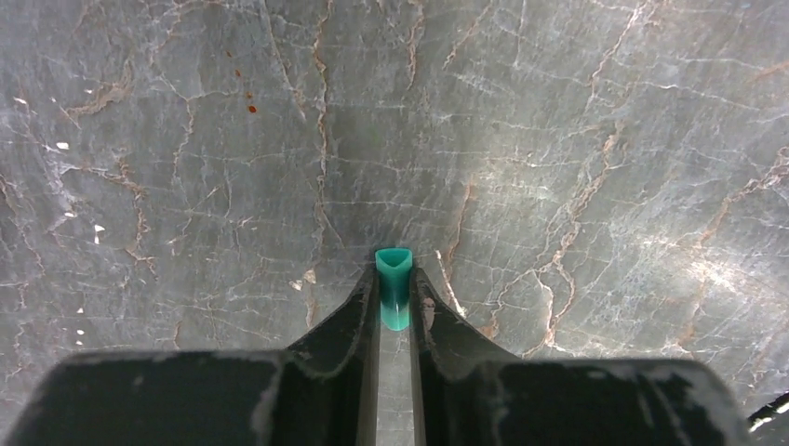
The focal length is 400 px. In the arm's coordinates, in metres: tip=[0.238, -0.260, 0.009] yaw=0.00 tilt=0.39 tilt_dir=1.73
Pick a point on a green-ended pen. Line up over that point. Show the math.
Green-ended pen: pixel (393, 257)
Where the gripper would land: (395, 274)
Offset right in the image ≈ 0.000 m
Offset up in the image ≈ 0.009 m
Image right, in the arm's axes = (cos(yaw), sin(yaw)) = (cos(0.00), sin(0.00)) = (1.000, 0.000)
Image up, in the arm's axes = (-sin(yaw), cos(yaw)) = (0.000, 1.000)
Move = offset right × image right + offset up × image up = 0.000 × (1.000, 0.000) + 0.009 × (0.000, 1.000) = (0.000, 0.009) m
Goal = tip + move = (0.238, -0.260) + (0.000, 0.009) = (0.238, -0.251) m
Length of the move = √(0.000² + 0.009²) = 0.009 m
Lined up before moving (within 0.02 m)? 0.009 < 0.02, so yes
